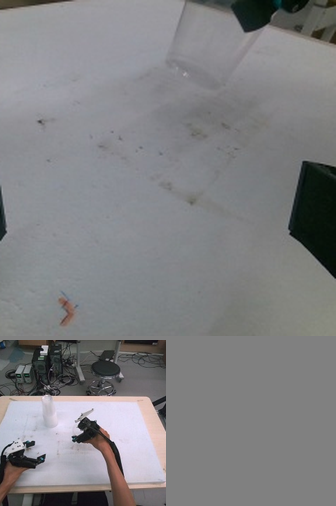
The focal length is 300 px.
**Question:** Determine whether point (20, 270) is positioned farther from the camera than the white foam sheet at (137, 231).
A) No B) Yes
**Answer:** A

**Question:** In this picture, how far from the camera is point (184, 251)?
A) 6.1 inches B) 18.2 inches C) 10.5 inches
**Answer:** A

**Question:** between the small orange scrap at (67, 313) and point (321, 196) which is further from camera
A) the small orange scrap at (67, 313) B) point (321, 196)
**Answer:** A

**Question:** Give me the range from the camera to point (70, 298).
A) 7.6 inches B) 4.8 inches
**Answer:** B

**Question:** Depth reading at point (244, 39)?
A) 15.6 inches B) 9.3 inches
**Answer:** B

